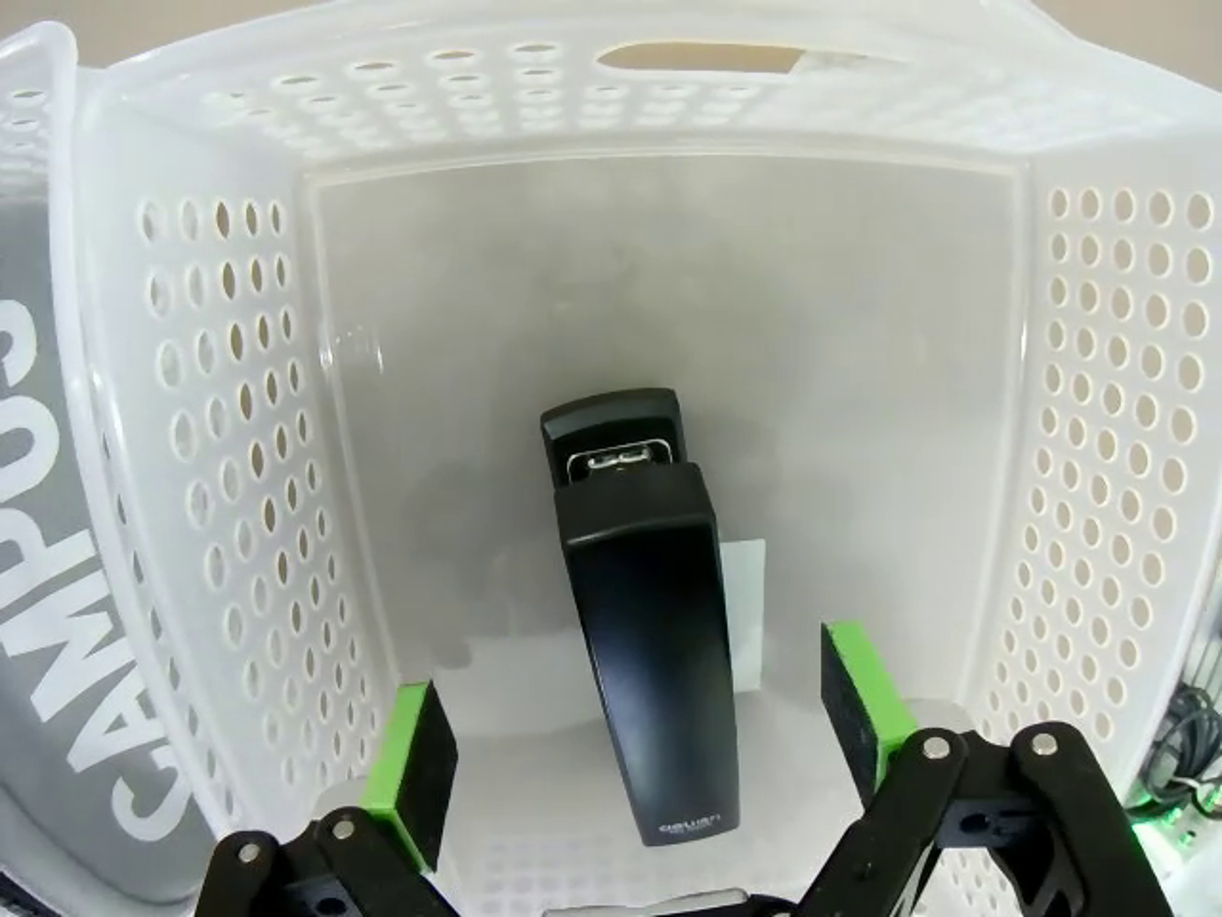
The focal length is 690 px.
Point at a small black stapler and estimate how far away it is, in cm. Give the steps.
Position in the image: (640, 648)
Edges: (582, 630), (724, 602)
Size in the image = √((724 - 582)² + (630 - 602)²) = 145 px
Physical size ≈ 2.9 cm
Distance from the camera = focal length · physical size / size in the image = 690 · 2.9 / 145 = 13.8 cm
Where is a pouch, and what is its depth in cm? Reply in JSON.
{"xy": [58, 574], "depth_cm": 14.2}
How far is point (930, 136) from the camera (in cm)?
14.4
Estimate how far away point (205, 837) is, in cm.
17.2
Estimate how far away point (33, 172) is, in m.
0.11
